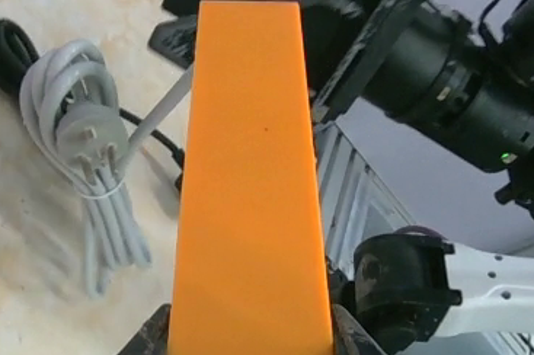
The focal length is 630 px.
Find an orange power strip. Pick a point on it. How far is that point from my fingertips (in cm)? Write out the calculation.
Where the fingertips would meet: at (253, 320), depth ≈ 14.9 cm
Orange power strip: at (249, 181), depth ≈ 13.6 cm
Ahead = object depth − fingertip depth = 13.6 − 14.9 = -1.3 cm
Right of the fingertips ≈ -0.1 cm
Down from the fingertips ≈ -3.2 cm
Straight-line distance = √(ahead² + right² + down²) = √((-1.3)² + (-0.1)² + (-3.2)²) = 3.5 cm
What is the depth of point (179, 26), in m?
0.280
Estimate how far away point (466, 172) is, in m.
0.801
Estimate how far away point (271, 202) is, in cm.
13.2
